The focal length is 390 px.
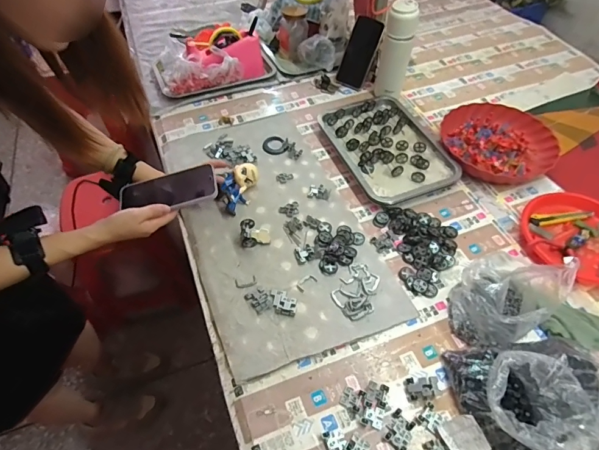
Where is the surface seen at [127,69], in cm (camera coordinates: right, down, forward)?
(-27.5, -24.7, 61.8)

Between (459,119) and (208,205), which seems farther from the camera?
(459,119)

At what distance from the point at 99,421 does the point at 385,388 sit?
0.98m

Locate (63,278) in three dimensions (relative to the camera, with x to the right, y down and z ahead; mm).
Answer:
(-626, 143, 1009)

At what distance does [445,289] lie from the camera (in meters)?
0.67

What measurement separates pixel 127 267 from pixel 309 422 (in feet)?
3.14

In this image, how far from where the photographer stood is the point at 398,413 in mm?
537

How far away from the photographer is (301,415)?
21.06 inches

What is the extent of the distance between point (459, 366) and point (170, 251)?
105.3 cm

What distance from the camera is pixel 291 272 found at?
0.68 meters

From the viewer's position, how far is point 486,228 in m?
0.76

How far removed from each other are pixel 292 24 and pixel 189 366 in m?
1.09

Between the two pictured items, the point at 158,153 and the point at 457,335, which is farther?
the point at 158,153

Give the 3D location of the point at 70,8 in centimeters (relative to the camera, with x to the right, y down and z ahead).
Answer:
(-24.5, -23.0, 41.4)

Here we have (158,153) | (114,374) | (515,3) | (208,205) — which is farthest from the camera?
(515,3)

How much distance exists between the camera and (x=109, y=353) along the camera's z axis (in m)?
1.19

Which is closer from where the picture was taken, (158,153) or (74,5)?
(74,5)

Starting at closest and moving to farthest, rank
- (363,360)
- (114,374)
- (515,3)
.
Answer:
(363,360)
(114,374)
(515,3)

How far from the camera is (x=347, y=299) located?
2.117 feet

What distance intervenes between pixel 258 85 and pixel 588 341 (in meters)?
0.88

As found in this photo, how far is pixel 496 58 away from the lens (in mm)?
1110

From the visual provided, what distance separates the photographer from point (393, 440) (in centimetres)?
51.8

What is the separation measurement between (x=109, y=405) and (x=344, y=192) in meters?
0.97
